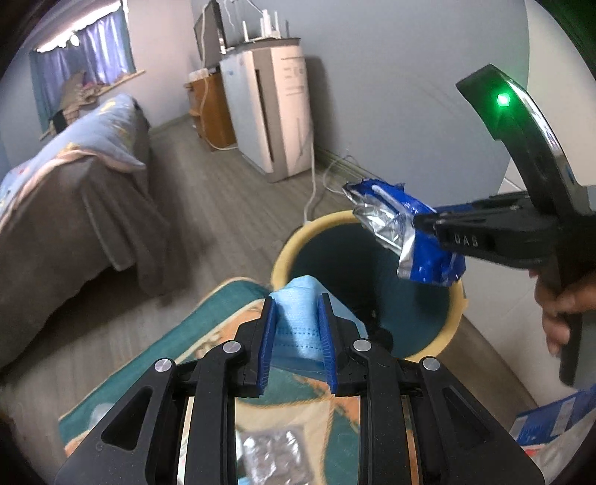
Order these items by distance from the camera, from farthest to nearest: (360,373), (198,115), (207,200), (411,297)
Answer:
(198,115), (207,200), (411,297), (360,373)

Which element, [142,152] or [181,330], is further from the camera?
[142,152]

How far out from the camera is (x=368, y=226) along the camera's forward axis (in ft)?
0.743

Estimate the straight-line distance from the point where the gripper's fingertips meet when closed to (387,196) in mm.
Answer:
157

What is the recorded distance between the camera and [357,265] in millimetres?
425

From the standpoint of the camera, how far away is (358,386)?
0.208 ft

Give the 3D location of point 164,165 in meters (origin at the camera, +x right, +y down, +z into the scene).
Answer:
(-0.923, -0.555, 1.308)

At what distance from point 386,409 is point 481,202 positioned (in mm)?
188

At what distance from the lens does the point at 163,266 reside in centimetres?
65.5

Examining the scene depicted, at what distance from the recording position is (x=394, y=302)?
43.1cm

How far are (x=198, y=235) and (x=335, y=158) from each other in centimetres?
63.6

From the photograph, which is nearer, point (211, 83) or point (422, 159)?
point (422, 159)

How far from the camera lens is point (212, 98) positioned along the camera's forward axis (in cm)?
107.7

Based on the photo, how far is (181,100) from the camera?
2154 mm

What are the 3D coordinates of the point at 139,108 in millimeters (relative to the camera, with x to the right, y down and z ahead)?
(-1381, -1193, 1359)

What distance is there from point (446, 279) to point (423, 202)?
58.6 cm

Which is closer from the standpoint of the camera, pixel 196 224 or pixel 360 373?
pixel 360 373

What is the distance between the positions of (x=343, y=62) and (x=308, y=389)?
0.881 metres

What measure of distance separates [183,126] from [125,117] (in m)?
1.565

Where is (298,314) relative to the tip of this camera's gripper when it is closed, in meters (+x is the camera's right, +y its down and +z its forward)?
(0.000, 0.001, -0.014)

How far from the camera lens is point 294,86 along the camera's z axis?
0.708 meters

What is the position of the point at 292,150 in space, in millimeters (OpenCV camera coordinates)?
(-25, -398, 893)

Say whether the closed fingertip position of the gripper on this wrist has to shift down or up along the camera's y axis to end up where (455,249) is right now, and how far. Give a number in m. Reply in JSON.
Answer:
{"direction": "up", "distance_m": 0.033}

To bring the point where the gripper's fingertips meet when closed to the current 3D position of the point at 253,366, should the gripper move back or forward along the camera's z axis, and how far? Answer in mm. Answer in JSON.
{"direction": "back", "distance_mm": 60}

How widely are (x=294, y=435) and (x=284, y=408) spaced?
3.4 centimetres

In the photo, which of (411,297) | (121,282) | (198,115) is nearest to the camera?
(411,297)

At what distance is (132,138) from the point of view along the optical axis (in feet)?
2.265
